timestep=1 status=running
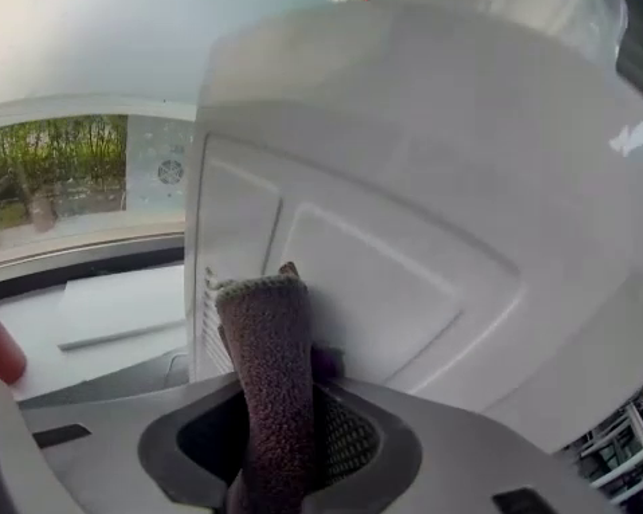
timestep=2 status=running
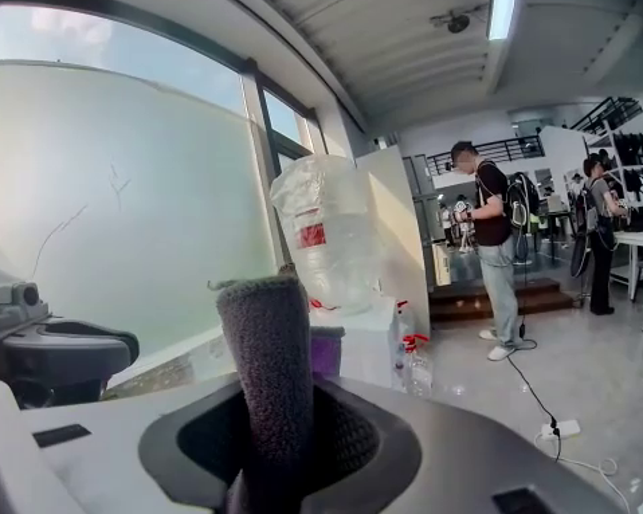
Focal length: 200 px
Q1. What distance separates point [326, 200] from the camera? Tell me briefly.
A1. About 544 mm.

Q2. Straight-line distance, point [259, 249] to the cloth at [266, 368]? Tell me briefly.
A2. About 1101 mm apart.

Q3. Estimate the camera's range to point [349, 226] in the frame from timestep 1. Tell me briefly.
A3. Maybe 76 mm.

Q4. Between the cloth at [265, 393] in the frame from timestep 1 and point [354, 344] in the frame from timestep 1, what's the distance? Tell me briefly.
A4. Roughly 43 mm in a straight line.

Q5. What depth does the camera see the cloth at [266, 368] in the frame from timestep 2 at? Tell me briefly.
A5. Around 67 mm.

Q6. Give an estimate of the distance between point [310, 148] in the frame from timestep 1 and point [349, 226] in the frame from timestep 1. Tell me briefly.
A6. It's about 35 mm.

